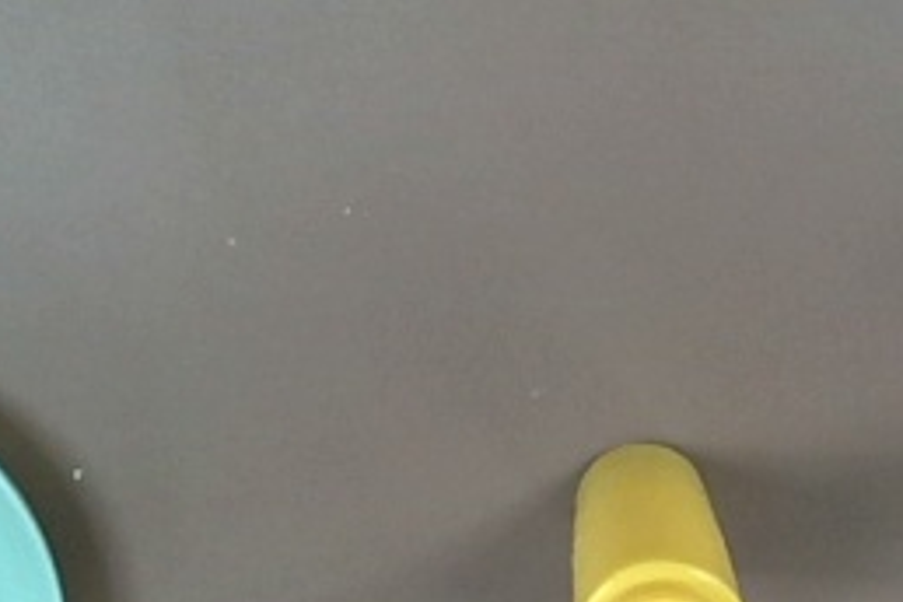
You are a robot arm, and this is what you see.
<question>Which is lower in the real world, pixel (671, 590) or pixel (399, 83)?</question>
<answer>Pixel (399, 83).</answer>
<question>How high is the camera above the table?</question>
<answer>48.2 cm.</answer>
